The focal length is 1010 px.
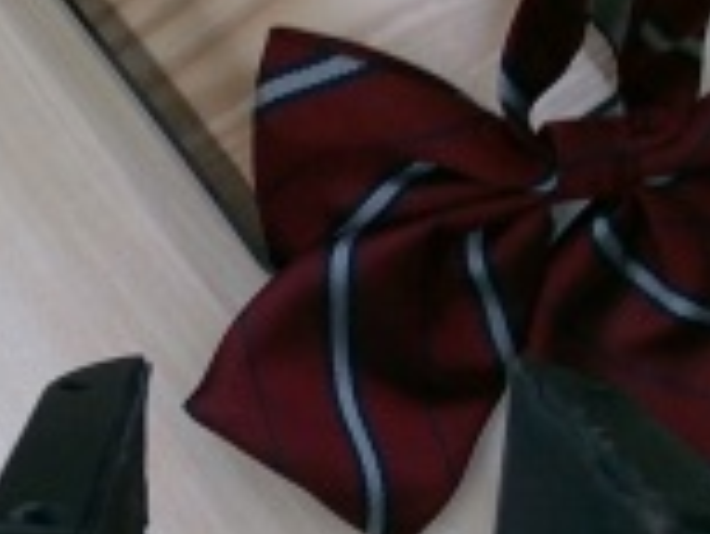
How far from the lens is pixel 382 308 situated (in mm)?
212

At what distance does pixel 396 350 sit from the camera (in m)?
0.217

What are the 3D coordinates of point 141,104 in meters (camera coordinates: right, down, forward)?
(-0.055, -0.041, 0.257)

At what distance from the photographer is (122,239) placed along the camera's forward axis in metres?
0.248

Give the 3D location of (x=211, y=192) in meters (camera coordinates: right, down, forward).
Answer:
(-0.036, -0.018, 0.250)

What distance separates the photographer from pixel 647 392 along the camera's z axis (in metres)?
0.233

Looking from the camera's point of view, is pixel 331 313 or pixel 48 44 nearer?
pixel 331 313

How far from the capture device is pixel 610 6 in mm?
240

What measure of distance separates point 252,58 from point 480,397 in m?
0.097

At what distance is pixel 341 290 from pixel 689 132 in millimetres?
73

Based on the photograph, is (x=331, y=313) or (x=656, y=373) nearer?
(x=331, y=313)

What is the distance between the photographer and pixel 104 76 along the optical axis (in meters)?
0.260

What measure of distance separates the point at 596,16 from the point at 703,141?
0.162 ft

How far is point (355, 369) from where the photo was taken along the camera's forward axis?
21.6cm

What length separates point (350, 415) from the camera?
21.6cm

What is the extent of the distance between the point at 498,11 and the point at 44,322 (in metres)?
0.131

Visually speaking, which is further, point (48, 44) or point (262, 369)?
point (48, 44)

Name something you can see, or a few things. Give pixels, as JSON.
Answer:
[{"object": "striped red bow tie", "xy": [545, 294]}]
